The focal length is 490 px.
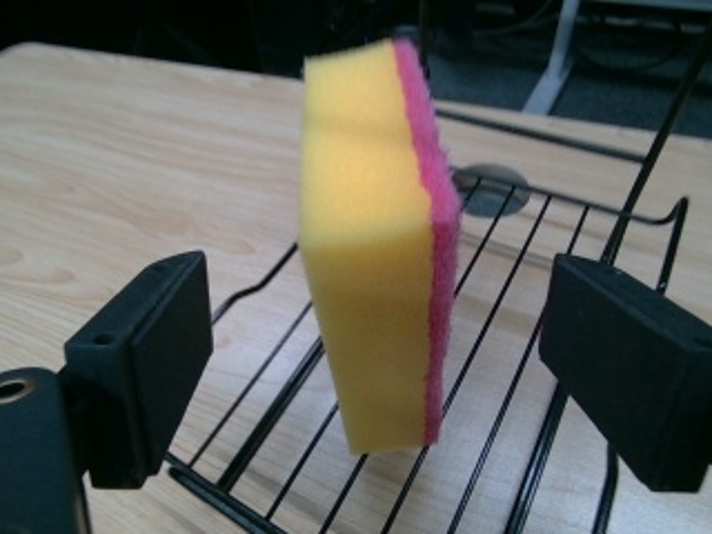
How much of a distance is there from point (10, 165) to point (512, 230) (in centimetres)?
38.1

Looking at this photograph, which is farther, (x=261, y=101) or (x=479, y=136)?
(x=261, y=101)

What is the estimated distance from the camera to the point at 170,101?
0.41 m

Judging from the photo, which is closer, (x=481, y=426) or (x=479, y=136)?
(x=481, y=426)

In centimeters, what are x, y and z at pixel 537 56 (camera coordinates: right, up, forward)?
(58.5, 68.0, 158.0)

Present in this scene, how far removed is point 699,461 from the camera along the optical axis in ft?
0.24

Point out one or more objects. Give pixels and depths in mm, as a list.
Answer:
- upright sponge (372, 243): 88 mm

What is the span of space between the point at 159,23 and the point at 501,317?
4.690 ft

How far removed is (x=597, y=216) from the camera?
0.27 meters

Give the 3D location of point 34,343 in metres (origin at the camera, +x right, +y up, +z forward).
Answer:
(-0.176, -0.042, 0.256)

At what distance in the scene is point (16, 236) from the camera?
31.5 centimetres

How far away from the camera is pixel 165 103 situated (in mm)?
405

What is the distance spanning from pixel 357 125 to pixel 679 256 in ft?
0.72

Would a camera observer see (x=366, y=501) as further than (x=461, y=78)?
No

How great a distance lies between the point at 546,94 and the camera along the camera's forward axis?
4.511ft

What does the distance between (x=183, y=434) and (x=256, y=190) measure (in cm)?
16.5

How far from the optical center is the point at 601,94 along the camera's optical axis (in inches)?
55.92

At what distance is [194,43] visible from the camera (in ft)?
4.66
